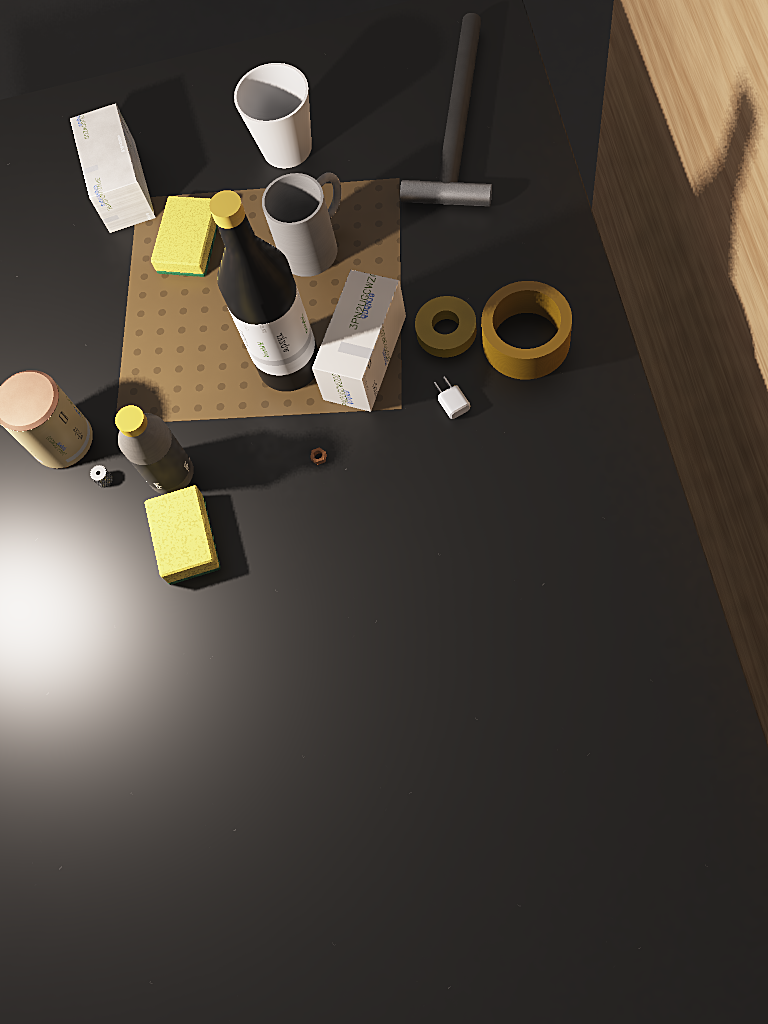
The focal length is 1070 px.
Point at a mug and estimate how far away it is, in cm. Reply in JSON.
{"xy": [310, 234], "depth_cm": 123.4}
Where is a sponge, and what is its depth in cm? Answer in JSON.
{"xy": [185, 237], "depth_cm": 131.5}
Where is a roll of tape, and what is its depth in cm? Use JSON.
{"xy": [526, 302], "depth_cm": 123.4}
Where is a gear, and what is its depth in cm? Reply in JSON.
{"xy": [101, 476], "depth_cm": 121.7}
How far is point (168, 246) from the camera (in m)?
1.31
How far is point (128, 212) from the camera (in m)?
1.34
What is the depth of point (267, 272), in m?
1.06
